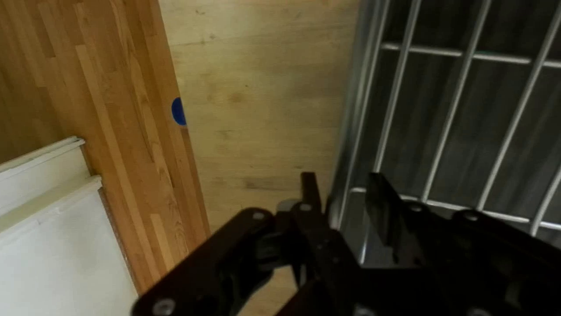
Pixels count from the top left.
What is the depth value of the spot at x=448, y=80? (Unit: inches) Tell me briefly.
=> From the viewpoint of this photo, the spot at x=448, y=80 is 7.0 in away.
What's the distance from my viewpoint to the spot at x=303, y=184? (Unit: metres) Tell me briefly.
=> The spot at x=303, y=184 sits 0.150 m from the camera.
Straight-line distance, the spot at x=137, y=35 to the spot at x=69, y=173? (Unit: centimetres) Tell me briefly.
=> Measured in 3D, the distance from the spot at x=137, y=35 to the spot at x=69, y=173 is 70.3 cm.
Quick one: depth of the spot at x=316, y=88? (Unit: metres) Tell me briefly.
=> In this image, the depth of the spot at x=316, y=88 is roughly 0.232 m.
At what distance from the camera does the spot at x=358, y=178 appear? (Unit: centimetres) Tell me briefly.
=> The distance from the camera to the spot at x=358, y=178 is 21.3 cm.
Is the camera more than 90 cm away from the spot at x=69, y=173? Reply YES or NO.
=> YES
